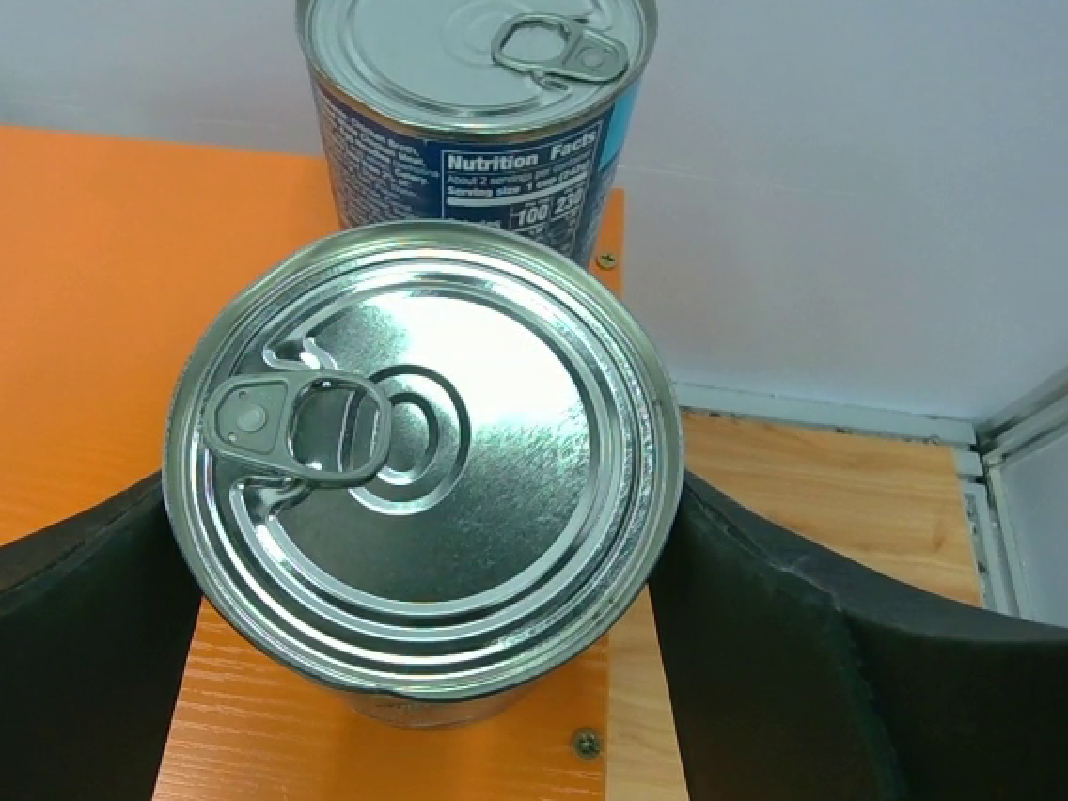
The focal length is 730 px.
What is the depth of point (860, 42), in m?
0.357
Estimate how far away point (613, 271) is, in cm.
27.6
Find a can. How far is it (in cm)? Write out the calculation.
Location: (476, 57)
Opposite edges: (304, 53), (633, 105)
Size in the image = sqrt((633 - 304)**2 + (105 - 53)**2) = 333 px
Real size ~ 7.7 cm
Depth = focal length * real size / size in the image = 730 * 7.7 / 333 = 16.9 cm
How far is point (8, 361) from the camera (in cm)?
25.4
